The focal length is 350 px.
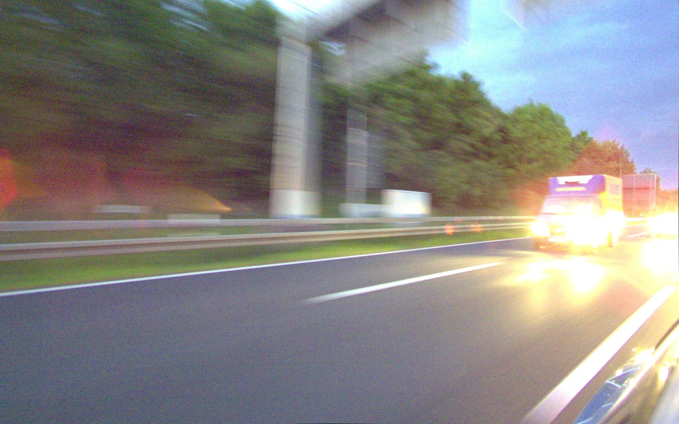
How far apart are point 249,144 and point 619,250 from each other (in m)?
15.3

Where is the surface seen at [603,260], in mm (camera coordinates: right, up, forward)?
(8139, -1539, 10644)

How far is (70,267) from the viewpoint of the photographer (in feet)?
28.3

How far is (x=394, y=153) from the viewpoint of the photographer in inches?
897

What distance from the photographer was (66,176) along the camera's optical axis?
12.3 m

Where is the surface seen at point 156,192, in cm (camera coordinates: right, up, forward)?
(-699, 60, 1370)

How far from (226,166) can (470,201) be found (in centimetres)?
2037

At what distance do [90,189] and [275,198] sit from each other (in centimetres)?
726

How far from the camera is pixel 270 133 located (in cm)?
1661

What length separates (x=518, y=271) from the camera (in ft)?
28.0

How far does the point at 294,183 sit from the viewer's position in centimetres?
1281

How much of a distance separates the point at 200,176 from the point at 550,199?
14.5 m

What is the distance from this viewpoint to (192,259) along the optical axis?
10041 mm

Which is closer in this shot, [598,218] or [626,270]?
[626,270]

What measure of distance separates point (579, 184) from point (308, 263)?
11723 mm

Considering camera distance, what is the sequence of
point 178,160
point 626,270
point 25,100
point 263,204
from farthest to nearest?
point 263,204 > point 178,160 > point 25,100 > point 626,270

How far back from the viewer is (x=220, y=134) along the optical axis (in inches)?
539

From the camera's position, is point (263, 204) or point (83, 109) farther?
point (263, 204)

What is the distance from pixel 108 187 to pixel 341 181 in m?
12.0

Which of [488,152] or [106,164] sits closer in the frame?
[106,164]

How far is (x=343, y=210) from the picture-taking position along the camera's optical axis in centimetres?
1845

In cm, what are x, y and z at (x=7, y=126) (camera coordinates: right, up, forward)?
(-963, 230, 1031)

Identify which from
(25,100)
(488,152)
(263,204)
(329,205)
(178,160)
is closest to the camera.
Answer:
(25,100)
